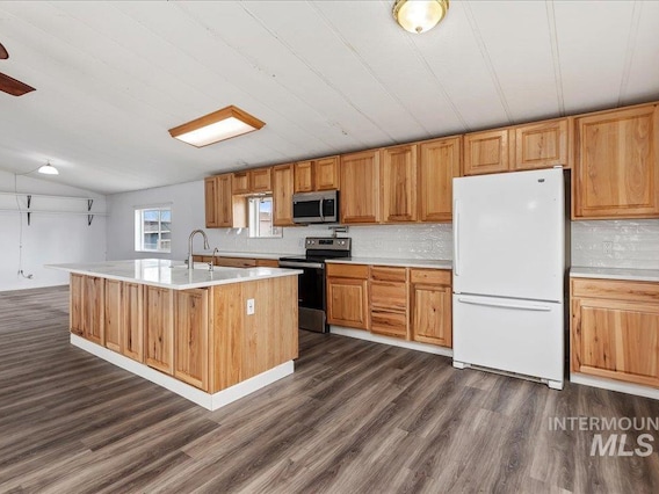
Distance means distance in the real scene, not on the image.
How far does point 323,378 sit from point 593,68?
9.82ft

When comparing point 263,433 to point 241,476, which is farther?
point 263,433

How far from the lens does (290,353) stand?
9.87 ft

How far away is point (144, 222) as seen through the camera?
26.8 feet

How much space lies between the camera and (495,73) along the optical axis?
249 cm

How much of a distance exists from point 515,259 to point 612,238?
0.97 m

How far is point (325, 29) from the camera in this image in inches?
86.5

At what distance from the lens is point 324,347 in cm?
378

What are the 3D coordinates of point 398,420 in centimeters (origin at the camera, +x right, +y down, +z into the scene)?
(45, 112, 226)

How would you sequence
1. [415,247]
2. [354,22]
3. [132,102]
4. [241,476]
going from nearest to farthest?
1. [241,476]
2. [354,22]
3. [132,102]
4. [415,247]

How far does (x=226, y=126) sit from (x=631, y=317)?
383 centimetres

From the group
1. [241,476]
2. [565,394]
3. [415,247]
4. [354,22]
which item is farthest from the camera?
[415,247]

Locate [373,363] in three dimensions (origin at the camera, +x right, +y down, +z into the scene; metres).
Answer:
(0.41, 1.09, 3.29)

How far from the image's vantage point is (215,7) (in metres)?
2.09

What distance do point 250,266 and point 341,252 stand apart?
1.39 meters

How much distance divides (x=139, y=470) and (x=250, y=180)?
4115 mm

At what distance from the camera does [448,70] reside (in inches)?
98.5

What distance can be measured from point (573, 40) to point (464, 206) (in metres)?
1.36

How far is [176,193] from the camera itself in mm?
7102

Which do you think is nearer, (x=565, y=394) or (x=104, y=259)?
(x=565, y=394)

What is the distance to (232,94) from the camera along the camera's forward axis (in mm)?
3095

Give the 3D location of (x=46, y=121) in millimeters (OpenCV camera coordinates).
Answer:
(-3432, -1529, 4305)

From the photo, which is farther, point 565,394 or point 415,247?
point 415,247
